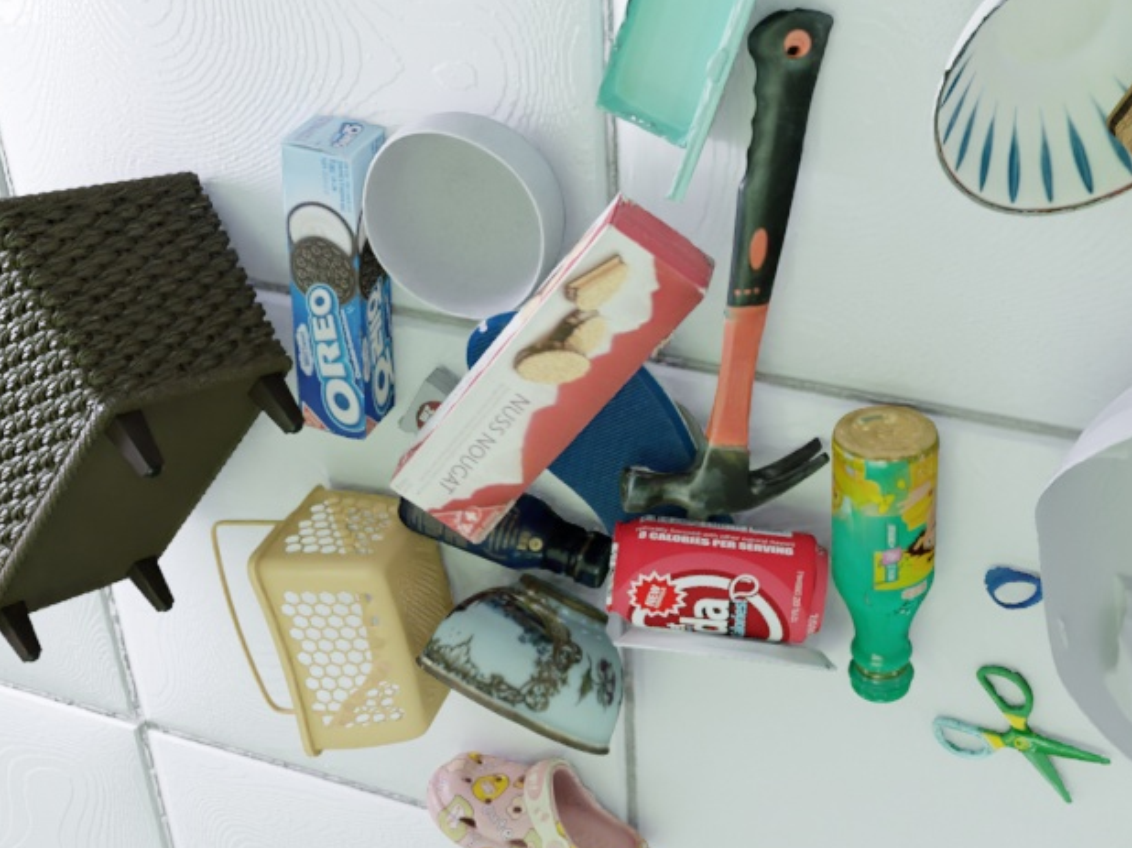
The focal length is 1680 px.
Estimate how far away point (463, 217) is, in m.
1.05
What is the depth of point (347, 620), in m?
1.24
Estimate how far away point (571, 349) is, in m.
1.03
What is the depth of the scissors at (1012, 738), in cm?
118.3
